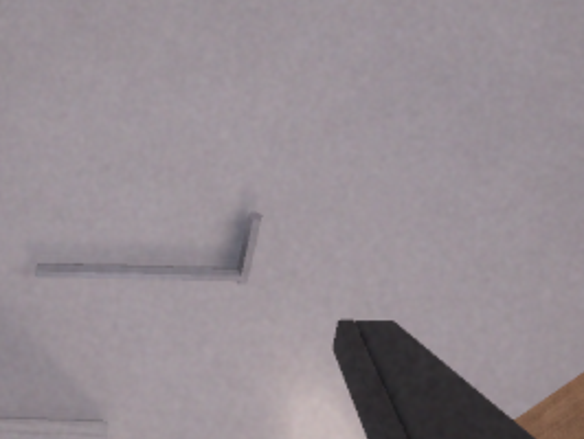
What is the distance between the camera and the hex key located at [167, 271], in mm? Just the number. 143
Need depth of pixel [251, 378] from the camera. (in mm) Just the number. 181
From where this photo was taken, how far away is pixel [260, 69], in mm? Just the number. 121
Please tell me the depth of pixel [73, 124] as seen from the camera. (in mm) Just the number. 115
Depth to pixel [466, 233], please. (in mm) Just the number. 166
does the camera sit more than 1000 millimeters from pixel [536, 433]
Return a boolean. true
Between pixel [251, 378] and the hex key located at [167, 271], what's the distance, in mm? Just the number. 57
